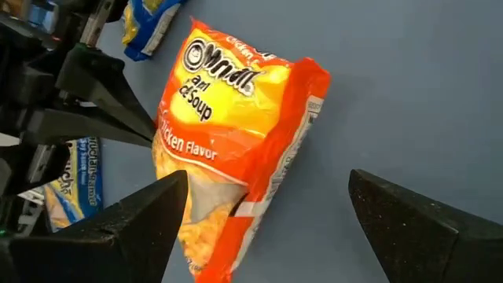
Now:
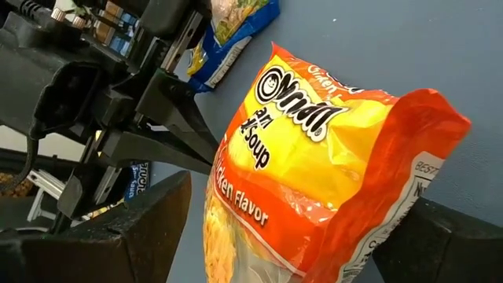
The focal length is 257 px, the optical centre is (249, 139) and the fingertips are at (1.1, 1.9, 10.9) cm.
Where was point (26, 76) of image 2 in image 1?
out of view
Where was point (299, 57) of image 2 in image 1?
[217, 29]
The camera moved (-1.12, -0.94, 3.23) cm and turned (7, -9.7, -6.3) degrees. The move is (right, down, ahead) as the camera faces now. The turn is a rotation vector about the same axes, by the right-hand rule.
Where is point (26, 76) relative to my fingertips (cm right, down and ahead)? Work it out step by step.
In image 1: out of view, so can't triangulate
Depth by eye ≈ 12.7 cm
Right of the camera ≈ -11.2 cm
Down from the camera ≈ -3.2 cm
From the fingertips = (right, down, depth) − fingertips = (-11.2, -3.2, 12.7) − (1.1, 1.9, 10.9) = (-12.3, -5.1, 1.8) cm
Is that point where the fingertips would close? no
